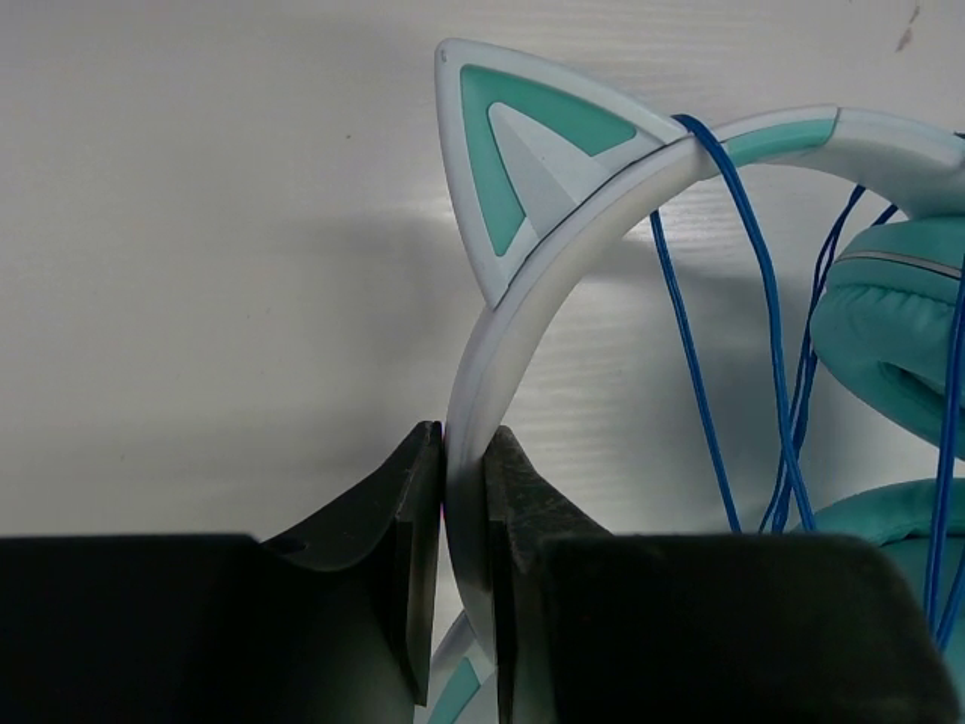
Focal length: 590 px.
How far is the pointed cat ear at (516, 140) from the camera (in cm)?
11.0
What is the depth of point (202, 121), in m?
0.182
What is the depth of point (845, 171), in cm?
12.3
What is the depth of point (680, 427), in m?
0.207
